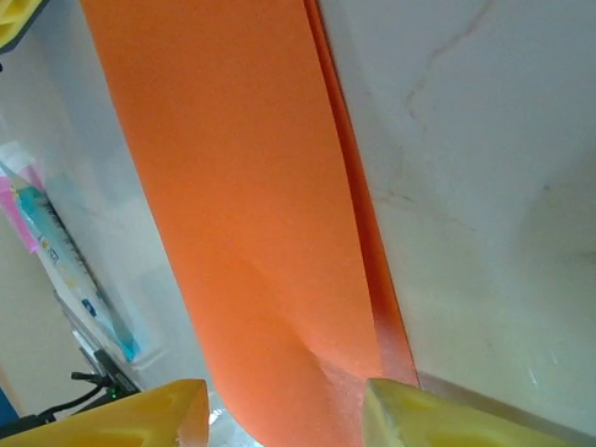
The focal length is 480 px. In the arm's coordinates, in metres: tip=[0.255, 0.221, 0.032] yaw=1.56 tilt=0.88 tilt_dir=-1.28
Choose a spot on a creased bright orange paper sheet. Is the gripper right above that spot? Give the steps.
Creased bright orange paper sheet: at (206, 27)
Where the gripper would land: (359, 345)
Offset right in the picture ≈ -0.049 m
Offset up in the picture ≈ 0.054 m
Picture right, in the arm's axes = (cos(yaw), sin(yaw)) = (cos(1.56), sin(1.56)) = (0.011, 1.000)
Picture up, in the arm's axes = (-sin(yaw), cos(yaw)) = (-1.000, 0.011)
Move = offset right × picture right + offset up × picture up = -0.049 × (0.011, 1.000) + 0.054 × (-1.000, 0.011) = (-0.055, -0.048) m
Target = tip + move = (0.255, 0.221) + (-0.055, -0.048) = (0.200, 0.173) m
Length of the move = √((-0.055)² + (-0.048)²) = 0.073 m
Lined up (within 0.02 m)? 0.073 ≥ 0.02, so no
